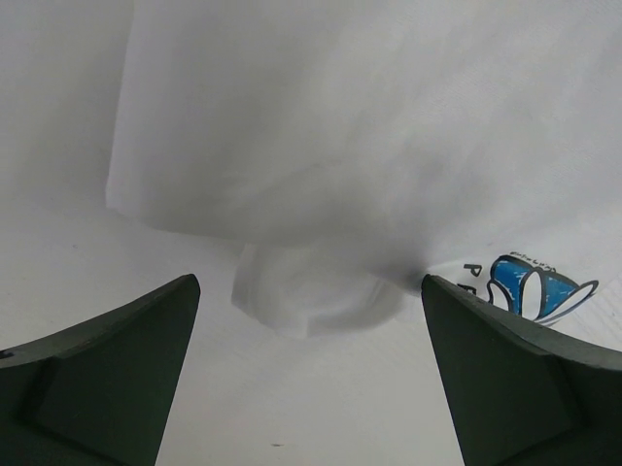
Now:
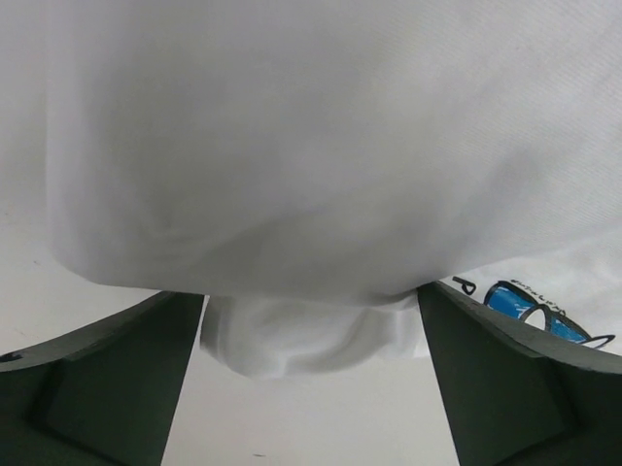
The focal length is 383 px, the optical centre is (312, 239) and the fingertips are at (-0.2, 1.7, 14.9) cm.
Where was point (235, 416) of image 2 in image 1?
[257, 399]
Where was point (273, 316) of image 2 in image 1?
[300, 272]
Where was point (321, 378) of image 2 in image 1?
[339, 341]
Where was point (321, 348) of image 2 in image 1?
[340, 309]
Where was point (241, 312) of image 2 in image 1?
[272, 264]
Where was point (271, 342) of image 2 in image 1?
[296, 297]
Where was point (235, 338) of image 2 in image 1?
[264, 290]
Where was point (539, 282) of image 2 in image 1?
[533, 247]
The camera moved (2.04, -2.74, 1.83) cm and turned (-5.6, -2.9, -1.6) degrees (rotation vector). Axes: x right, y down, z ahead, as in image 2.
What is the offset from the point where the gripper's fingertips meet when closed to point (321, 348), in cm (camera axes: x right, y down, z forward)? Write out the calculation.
In image 1: (340, 309)
Lens distortion: small
With the camera's turn undone = (340, 309) rotated by (5.6, 2.9, 1.6) degrees = (358, 272)
Disparity in y = 272 − 348 = -76 px
Pixels from centre = 272 − 239 = 33 px
Depth = (focal length × move down − pixels from centre × move ahead) ÷ disparity = (383 × (-2.74) − 33 × 1.83) ÷ (-76) = (-1049.42 − 60.39) ÷ (-76) = -1109.81 ÷ (-76) = 14.6 cm
Right of the camera = (x − centre x) × depth ÷ focal length = (321 − 312) × 14.6 ÷ 383 = 0.3 cm
Down from the camera = (y − centre y) × depth ÷ focal length = (348 − 239) × 14.6 ÷ 383 = 4.2 cm
From the fingertips = (right, down, depth) − fingertips = (0.3, 4.2, 14.6) − (-0.2, 1.7, 14.9) = (0.5, 2.5, -0.3) cm
Between the fingers? maybe
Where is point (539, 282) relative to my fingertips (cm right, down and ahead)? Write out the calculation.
In image 1: (533, 247)
Lens distortion: small
With the camera's turn undone = (533, 247) rotated by (5.6, 2.9, 1.6) degrees = (560, 216)
Disparity in y = 216 − 282 = -66 px
Pixels from centre = 216 − 239 = -23 px
Depth = (focal length × move down − pixels from centre × move ahead) ÷ disparity = (383 × (-2.74) − (-23) × 1.83) ÷ (-66) = (-1049.42 − (-42.09)) ÷ (-66) = -1007.33 ÷ (-66) = 15.3 cm
Right of the camera = (x − centre x) × depth ÷ focal length = (539 − 312) × 15.3 ÷ 383 = 9.1 cm
Down from the camera = (y − centre y) × depth ÷ focal length = (282 − 239) × 15.3 ÷ 383 = 1.7 cm
From the fingertips = (right, down, depth) − fingertips = (9.1, 1.7, 15.3) − (-0.2, 1.7, 14.9) = (9.3, 0.0, 0.4) cm
Between the fingers? no
